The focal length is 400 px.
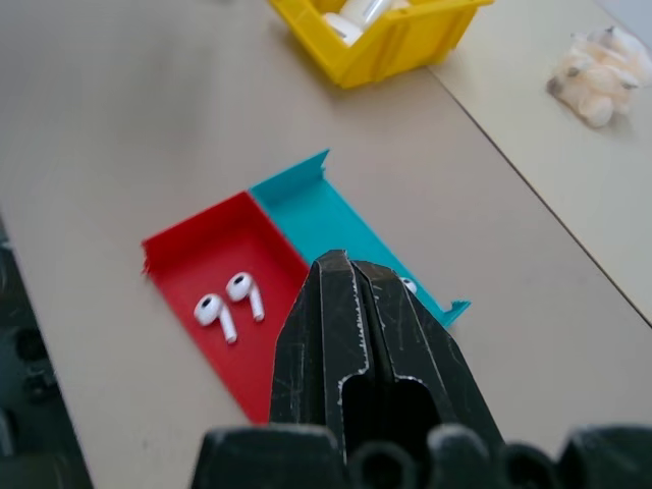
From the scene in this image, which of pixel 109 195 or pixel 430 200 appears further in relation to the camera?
pixel 430 200

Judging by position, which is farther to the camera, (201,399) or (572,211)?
(572,211)

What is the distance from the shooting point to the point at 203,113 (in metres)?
0.321

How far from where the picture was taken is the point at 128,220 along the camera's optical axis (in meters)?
0.262

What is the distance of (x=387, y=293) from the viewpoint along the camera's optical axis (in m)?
0.072

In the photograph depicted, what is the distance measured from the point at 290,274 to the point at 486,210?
184 millimetres

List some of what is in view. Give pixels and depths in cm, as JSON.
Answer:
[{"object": "red tray", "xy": [195, 255], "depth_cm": 25.8}]

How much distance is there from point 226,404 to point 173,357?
4.1cm

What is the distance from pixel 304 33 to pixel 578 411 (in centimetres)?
35.6

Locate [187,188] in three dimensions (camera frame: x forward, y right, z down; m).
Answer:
(0.284, -0.094, -0.038)

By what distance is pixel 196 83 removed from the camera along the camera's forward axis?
13.19 inches

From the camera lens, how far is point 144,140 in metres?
0.296

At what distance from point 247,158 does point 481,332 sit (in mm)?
213

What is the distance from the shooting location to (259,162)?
0.310 metres

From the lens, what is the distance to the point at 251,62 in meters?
0.363

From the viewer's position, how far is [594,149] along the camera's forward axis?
16.39 inches

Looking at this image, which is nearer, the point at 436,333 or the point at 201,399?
the point at 436,333

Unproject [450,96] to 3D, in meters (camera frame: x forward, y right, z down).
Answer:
(0.407, 0.131, -0.149)
